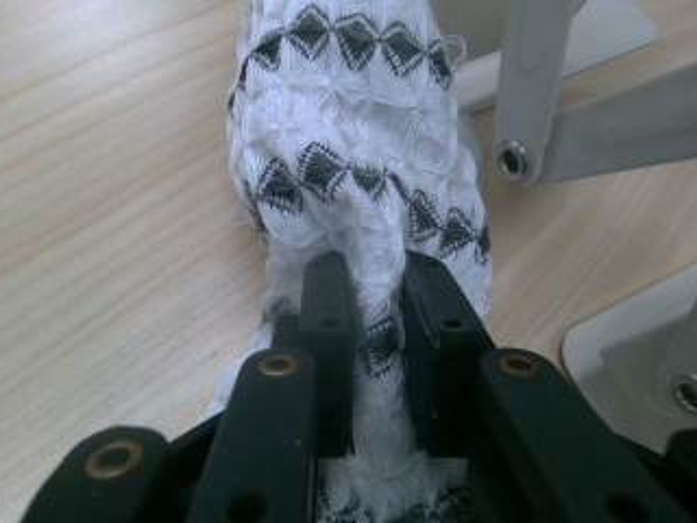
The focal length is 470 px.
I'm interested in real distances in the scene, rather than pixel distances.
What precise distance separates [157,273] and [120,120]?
54 mm

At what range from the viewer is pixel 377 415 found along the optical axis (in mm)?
88

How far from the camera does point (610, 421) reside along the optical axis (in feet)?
0.41

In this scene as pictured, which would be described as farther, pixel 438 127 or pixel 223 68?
pixel 223 68

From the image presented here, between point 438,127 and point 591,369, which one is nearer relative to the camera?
point 438,127

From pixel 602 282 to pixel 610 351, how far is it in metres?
0.02

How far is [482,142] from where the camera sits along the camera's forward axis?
16.5 centimetres

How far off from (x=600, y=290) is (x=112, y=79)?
0.17m

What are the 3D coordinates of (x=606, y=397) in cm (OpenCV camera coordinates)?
(7.1, 3.7, 13.2)

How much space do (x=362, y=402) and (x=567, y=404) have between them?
0.120ft

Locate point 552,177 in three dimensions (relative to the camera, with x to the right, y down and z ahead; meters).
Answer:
(0.043, -0.018, 0.103)

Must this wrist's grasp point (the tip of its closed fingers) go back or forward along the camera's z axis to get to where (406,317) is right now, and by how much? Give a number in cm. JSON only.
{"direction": "back", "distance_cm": 2.3}

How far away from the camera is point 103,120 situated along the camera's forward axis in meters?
0.14

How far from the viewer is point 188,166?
14.1cm

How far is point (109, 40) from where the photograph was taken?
15.6 centimetres

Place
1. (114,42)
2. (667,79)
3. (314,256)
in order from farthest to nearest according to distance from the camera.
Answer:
(114,42) > (314,256) > (667,79)

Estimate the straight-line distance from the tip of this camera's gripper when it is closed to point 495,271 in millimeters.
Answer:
51

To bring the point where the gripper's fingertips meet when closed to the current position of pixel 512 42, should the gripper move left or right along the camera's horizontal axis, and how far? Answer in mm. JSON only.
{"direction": "right", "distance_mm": 28}

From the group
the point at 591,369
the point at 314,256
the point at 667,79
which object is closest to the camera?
the point at 667,79

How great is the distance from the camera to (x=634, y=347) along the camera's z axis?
5.56 inches

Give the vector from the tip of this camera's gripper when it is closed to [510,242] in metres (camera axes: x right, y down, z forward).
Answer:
(0.046, -0.013, 0.036)

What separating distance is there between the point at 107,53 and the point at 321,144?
108 millimetres

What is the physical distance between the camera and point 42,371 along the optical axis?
11.1cm

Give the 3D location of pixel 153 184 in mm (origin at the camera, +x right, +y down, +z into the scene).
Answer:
(-58, -23, 137)

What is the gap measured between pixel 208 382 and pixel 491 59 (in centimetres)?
15.2

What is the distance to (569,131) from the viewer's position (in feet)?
0.31

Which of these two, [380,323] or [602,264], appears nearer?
[380,323]
